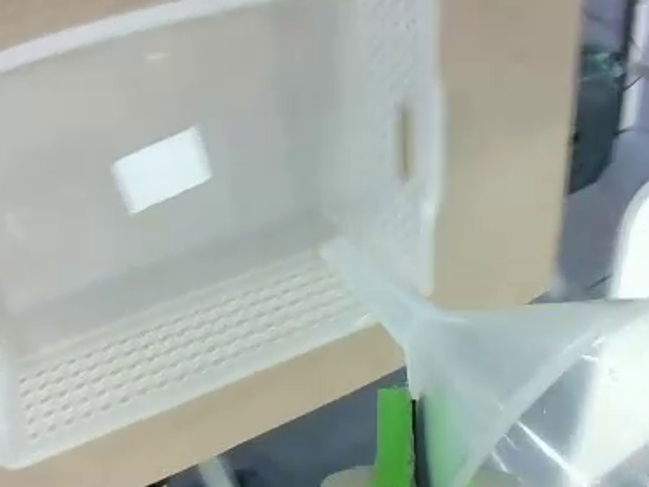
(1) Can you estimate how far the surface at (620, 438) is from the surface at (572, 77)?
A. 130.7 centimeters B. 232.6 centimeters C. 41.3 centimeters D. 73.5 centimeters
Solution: C. 41.3 centimeters
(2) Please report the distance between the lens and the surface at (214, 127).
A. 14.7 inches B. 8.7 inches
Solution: A. 14.7 inches
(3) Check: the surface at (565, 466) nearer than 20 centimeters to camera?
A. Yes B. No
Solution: A. Yes
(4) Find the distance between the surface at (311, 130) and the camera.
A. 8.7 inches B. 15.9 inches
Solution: B. 15.9 inches
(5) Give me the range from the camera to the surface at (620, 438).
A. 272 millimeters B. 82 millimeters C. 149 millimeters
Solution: C. 149 millimeters
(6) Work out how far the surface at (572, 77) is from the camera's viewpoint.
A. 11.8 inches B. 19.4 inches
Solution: B. 19.4 inches
